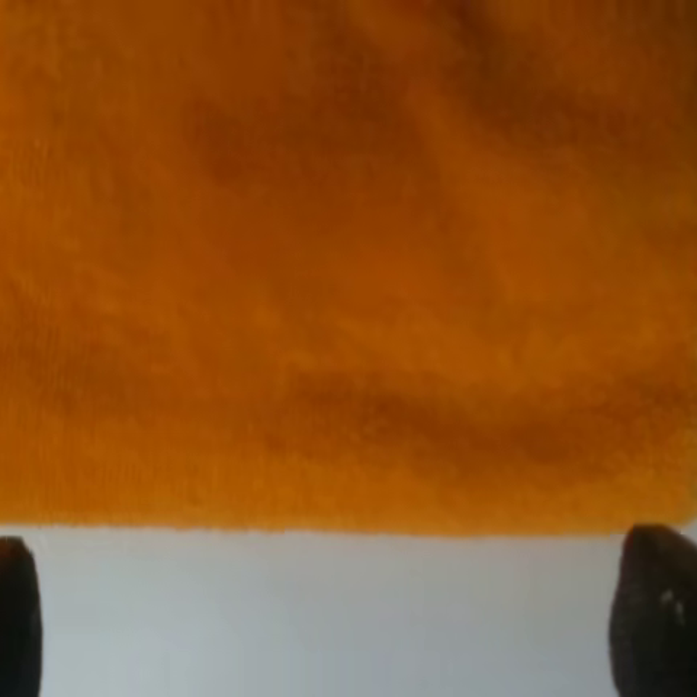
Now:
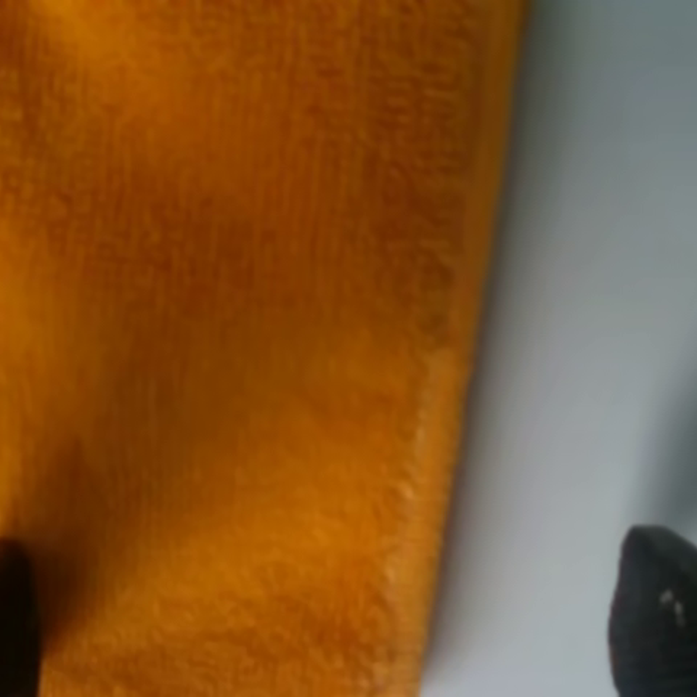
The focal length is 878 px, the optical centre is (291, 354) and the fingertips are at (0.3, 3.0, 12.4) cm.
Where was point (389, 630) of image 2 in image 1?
out of view
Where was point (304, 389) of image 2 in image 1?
[639, 221]
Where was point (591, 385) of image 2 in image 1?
out of view
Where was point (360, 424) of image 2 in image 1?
[678, 246]
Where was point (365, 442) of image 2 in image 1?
[680, 259]
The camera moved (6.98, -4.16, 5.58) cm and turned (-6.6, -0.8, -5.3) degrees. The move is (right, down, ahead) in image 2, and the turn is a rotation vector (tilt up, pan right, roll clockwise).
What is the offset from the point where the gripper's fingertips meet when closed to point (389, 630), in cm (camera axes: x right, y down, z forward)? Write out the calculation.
Match in image 1: out of view, so can't triangulate
Depth: about 11.7 cm
Right of the camera = (x - centre x) * depth / focal length = (389 - 291) * 11.7 / 878 = 1.3 cm
Down from the camera = (y - centre y) * depth / focal length = (630 - 354) * 11.7 / 878 = 3.7 cm
Offset = (right, down, depth) - fingertips = (1.3, 3.7, 11.7) - (0.3, 3.0, 12.4) = (1.0, 0.7, -0.7) cm
Would the fingertips close on that exact spot? yes
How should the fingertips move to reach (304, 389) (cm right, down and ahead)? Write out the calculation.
Match in image 1: (639, 221)
Lens distortion: small
Without the rotation = (639, 221) rotated by (6.6, 0.8, 5.3) degrees = (677, 149)
Shift in x = 677 - 304 = 373 px
Pixels from centre = 677 - 291 = 386 px
Depth = (focal length * move right - pixels from centre * move ahead) / shift = (878 * 6.98 - 386 * 5.58) / 373 = (6128.44 - 2153.88) / 373 = 3974.56 / 373 = 10.7 cm
Right of the camera = (x - centre x) * depth / focal length = (304 - 291) * 10.7 / 878 = 0.2 cm
Down from the camera = (y - centre y) * depth / focal length = (389 - 354) * 10.7 / 878 = 0.4 cm
Offset = (right, down, depth) - fingertips = (0.2, 0.4, 10.7) - (0.3, 3.0, 12.4) = (-0.1, -2.6, -1.7) cm
Would the fingertips close on that exact spot? no
